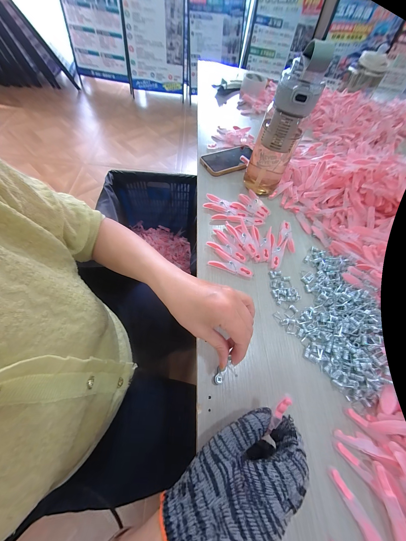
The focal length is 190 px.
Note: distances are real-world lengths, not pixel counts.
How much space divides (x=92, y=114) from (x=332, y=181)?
8.209 ft

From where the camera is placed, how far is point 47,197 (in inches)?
8.98

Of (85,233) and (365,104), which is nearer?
(85,233)

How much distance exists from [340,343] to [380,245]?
202 mm

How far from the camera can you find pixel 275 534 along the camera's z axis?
141mm

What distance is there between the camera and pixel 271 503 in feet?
0.47

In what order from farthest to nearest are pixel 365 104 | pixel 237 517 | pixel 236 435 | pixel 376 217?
1. pixel 365 104
2. pixel 376 217
3. pixel 236 435
4. pixel 237 517

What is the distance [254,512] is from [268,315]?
0.21 meters

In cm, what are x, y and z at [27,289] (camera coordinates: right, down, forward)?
(-16.0, 1.8, 17.0)

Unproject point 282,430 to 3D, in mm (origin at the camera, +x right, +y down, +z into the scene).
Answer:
(79, 160, 186)

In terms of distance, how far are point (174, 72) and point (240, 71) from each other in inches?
68.34

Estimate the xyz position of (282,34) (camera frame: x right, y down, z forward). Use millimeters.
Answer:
(578, -1712, 1356)

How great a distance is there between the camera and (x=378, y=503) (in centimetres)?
20.8

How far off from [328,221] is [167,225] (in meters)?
0.96

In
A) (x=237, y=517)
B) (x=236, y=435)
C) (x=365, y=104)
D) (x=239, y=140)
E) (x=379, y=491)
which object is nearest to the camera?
(x=237, y=517)

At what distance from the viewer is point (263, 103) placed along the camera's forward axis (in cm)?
66.4

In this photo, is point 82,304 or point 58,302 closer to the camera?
point 58,302

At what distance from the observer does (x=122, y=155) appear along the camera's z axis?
1611 mm

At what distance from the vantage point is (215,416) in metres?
0.23

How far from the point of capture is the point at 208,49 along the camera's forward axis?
1.84 meters

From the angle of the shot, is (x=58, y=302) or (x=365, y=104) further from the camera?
(x=365, y=104)

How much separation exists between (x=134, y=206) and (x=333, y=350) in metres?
1.14

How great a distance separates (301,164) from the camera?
46.1 centimetres
